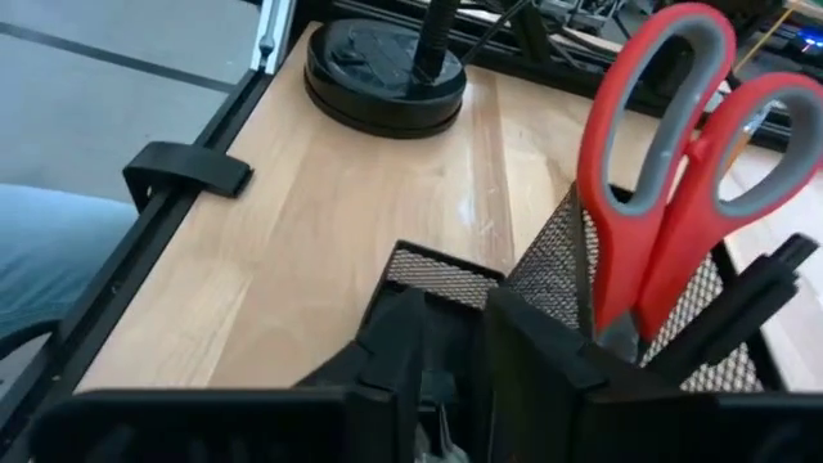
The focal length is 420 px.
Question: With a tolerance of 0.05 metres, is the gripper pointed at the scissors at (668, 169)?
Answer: No

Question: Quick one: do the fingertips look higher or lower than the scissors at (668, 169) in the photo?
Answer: Lower

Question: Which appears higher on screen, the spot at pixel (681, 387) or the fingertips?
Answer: The fingertips

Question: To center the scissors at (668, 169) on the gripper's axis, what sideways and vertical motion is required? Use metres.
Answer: right 0.064; up 0.031

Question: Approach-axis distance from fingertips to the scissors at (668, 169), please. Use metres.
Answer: 0.024

